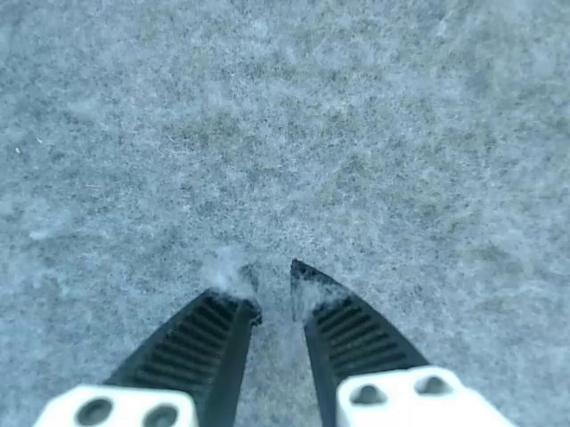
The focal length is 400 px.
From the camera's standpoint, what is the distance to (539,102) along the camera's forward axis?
13.0cm

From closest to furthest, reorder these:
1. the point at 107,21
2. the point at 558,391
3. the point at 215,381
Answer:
the point at 215,381 → the point at 558,391 → the point at 107,21

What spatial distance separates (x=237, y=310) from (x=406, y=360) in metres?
0.047

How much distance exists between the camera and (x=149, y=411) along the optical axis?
70 mm

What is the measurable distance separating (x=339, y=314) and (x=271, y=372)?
0.138ft

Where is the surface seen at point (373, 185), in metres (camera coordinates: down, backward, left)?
(-0.009, -0.133, -0.029)

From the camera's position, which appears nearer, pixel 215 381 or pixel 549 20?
pixel 215 381

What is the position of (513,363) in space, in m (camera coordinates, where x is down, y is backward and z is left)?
(0.047, -0.126, -0.071)

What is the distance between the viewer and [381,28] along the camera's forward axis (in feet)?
0.447

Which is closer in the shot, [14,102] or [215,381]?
[215,381]

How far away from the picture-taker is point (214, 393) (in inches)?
3.28

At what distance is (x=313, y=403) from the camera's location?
0.424 feet

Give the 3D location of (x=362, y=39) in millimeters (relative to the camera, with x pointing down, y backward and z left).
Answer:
(-59, -137, -26)

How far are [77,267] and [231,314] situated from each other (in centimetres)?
6.4

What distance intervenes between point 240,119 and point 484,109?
8.0cm

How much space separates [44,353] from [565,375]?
0.171m

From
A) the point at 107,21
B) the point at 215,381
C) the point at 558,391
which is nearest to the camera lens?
the point at 215,381

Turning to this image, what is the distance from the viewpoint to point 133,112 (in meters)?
0.143

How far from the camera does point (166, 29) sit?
0.144 meters

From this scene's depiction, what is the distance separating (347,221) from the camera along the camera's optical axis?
0.133 meters

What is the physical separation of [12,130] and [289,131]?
10.1 centimetres

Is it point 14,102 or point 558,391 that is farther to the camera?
point 14,102

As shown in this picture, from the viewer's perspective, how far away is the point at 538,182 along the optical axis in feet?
0.421
